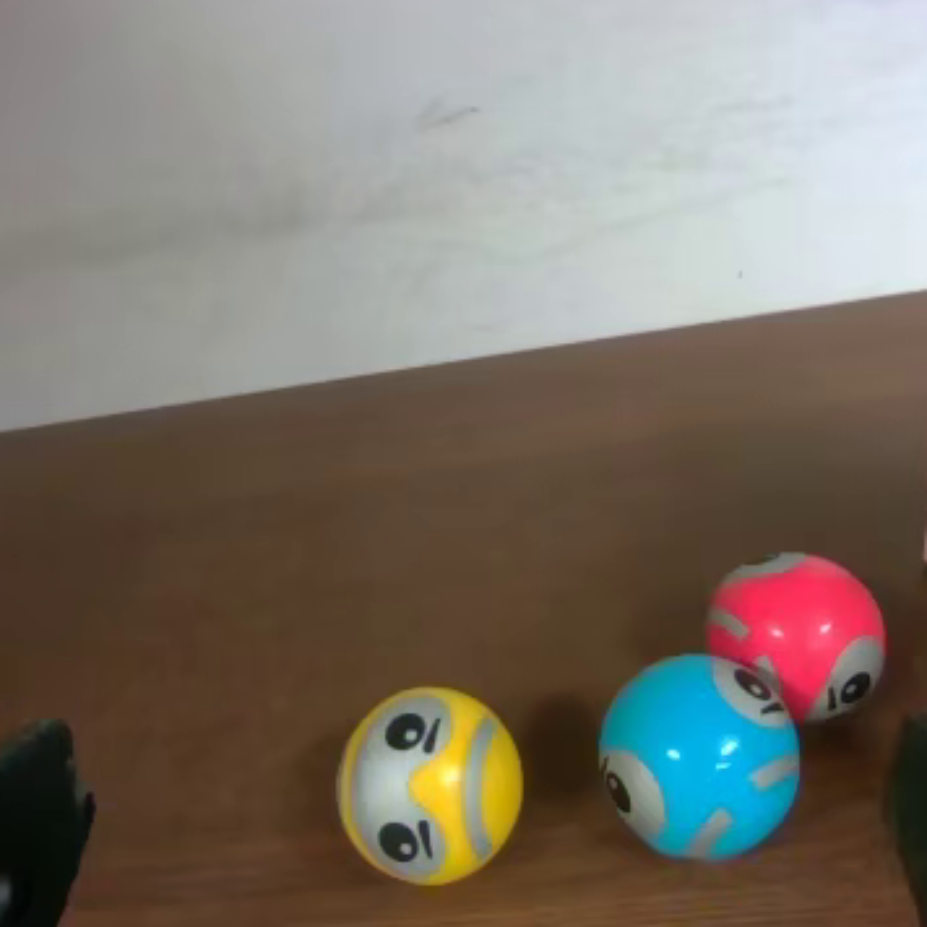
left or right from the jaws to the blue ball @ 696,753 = Right
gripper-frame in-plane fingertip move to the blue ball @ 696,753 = 0.056 metres to the right, 0.103 metres down
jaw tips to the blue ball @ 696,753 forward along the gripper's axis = 0.103 metres
